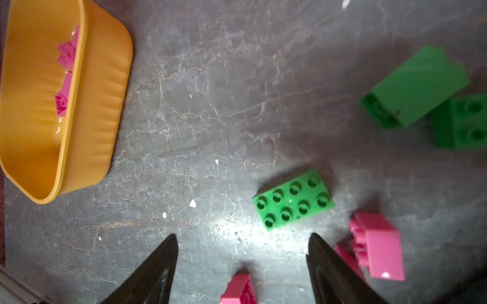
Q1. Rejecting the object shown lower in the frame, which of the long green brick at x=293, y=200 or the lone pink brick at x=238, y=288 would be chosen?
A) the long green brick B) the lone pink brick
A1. A

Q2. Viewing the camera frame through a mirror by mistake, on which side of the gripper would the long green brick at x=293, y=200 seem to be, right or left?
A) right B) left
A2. B

